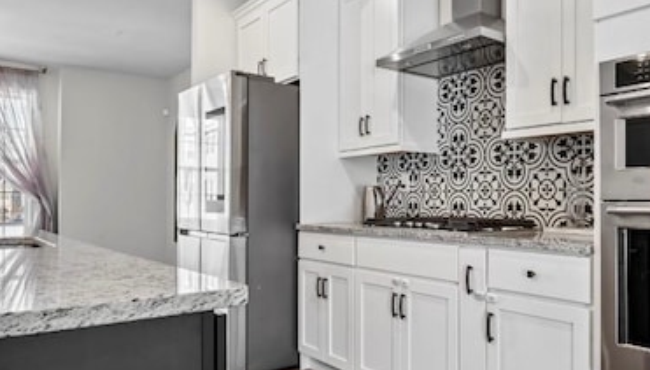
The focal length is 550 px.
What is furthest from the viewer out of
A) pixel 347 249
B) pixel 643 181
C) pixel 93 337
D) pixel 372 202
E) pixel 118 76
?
pixel 118 76

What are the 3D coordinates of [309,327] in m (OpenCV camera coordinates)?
(-0.09, 0.86, 3.38)

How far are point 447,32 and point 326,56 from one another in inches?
40.6

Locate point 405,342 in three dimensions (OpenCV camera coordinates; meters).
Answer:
(0.39, 0.76, 2.61)

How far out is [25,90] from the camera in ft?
23.1

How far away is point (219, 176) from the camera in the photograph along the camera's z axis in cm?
359

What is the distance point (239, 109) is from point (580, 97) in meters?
2.01

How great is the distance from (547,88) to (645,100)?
26.9 inches

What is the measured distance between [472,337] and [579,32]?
1.35 m

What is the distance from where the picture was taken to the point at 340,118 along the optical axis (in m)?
3.64

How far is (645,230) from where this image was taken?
1665 millimetres

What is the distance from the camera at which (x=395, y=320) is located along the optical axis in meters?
2.68

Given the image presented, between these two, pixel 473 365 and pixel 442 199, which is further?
pixel 442 199

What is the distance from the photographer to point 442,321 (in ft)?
7.91

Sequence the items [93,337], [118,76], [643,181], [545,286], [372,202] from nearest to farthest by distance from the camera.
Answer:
1. [93,337]
2. [643,181]
3. [545,286]
4. [372,202]
5. [118,76]

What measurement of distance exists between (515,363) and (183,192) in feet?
8.93

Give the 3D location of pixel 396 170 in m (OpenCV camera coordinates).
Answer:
(0.49, -0.09, 3.69)

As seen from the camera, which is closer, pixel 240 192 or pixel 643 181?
pixel 643 181

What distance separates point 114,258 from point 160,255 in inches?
249

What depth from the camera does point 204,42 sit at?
424 cm

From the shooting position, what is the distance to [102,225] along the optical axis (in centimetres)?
718

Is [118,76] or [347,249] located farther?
[118,76]

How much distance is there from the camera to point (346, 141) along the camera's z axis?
3612mm
